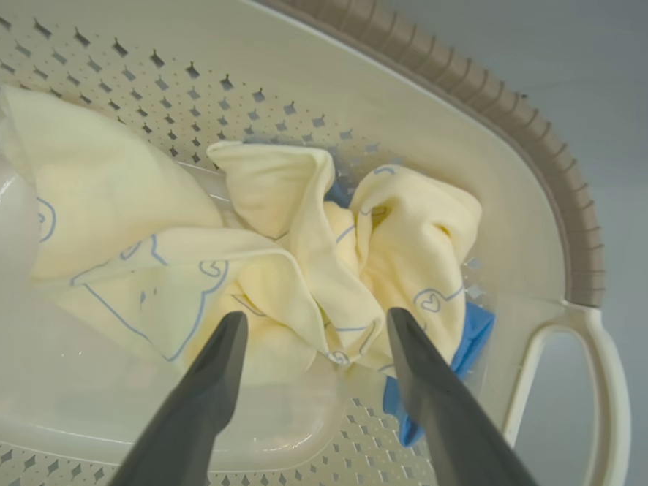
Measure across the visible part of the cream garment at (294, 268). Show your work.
Real size ≈ 18.6 cm
Endpoints: (40, 217), (463, 303)
Size in the image = √((463 - 40)² + (303 - 217)²) = 432 px
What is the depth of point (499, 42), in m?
0.152
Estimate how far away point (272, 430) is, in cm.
22.5
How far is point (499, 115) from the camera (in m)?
0.106
